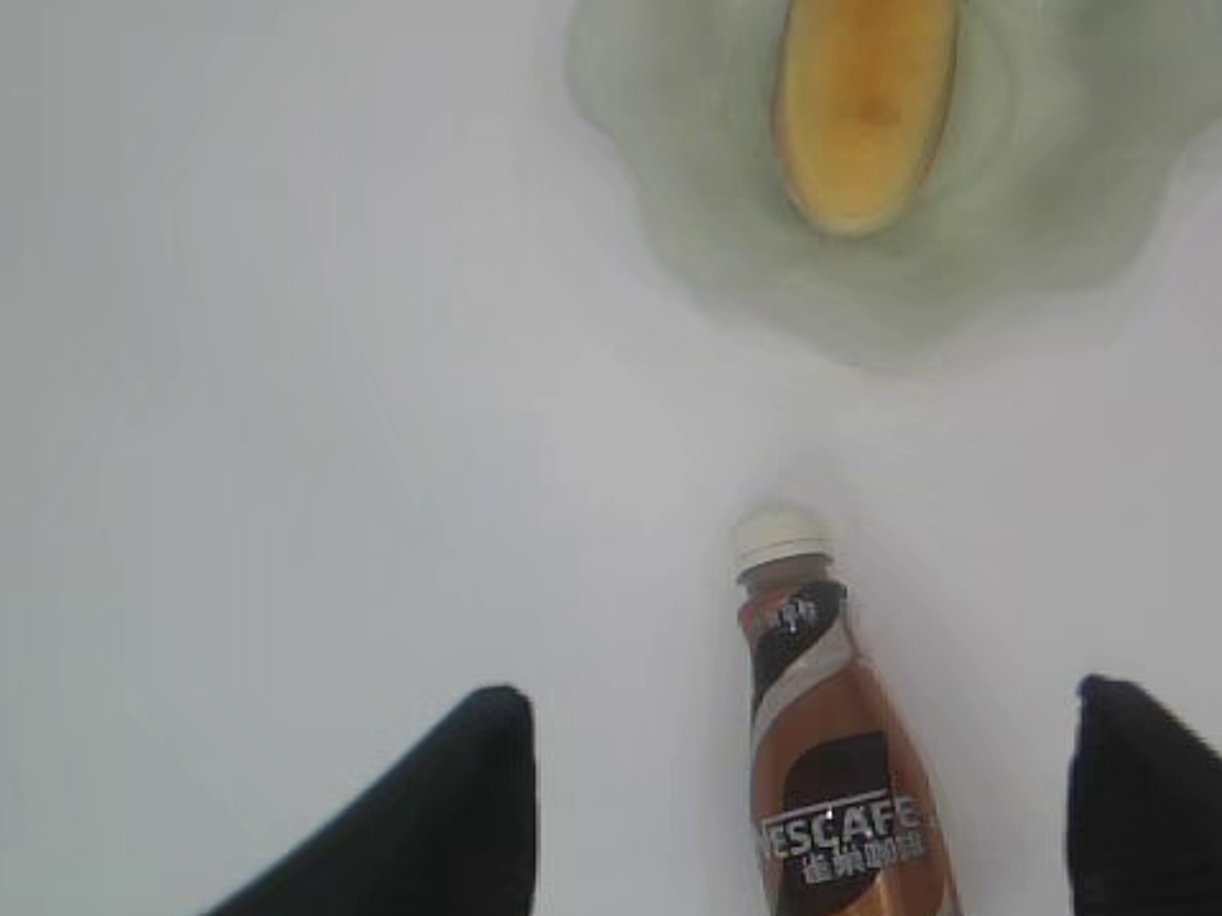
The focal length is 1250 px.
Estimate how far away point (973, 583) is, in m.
0.440
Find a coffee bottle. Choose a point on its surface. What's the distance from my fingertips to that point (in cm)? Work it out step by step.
Where the fingertips would meet: pixel (803, 773), depth ≈ 12.0 cm
Coffee bottle: pixel (843, 833), depth ≈ 37.2 cm
Forward = object depth − fingertip depth = 37.2 − 12.0 = 25.2 cm
Right of the fingertips ≈ 1.6 cm
Down from the fingertips ≈ 8.4 cm
Total distance = √(forward² + right² + down²) = √(25.2² + 1.6² + 8.4²) = 26.6 cm
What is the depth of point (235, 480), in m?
0.451
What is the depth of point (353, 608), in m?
0.443
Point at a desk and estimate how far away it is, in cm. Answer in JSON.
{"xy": [269, 384], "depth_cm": 45.6}
